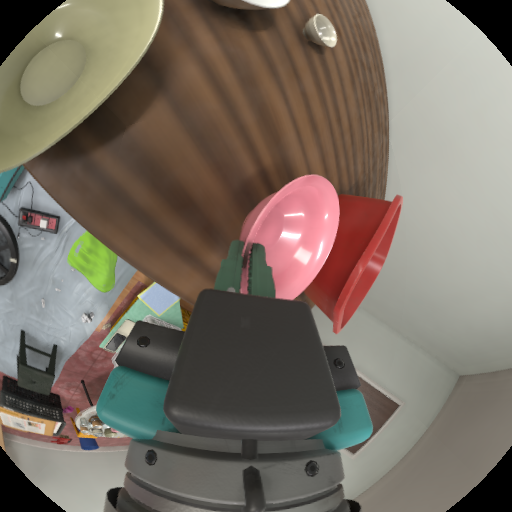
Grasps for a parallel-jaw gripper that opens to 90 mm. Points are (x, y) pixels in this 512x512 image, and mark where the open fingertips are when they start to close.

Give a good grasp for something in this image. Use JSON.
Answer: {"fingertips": [[293, 13], [317, 55]]}

